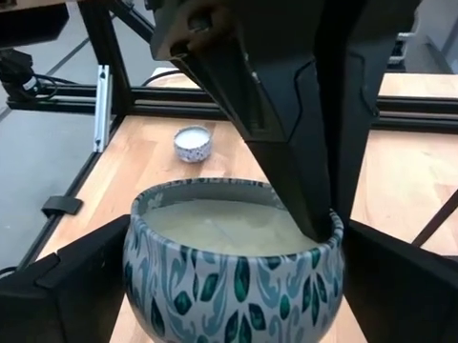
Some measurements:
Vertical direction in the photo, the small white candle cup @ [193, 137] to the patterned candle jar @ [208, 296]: down.
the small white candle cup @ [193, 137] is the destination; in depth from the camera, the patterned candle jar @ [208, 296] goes farther
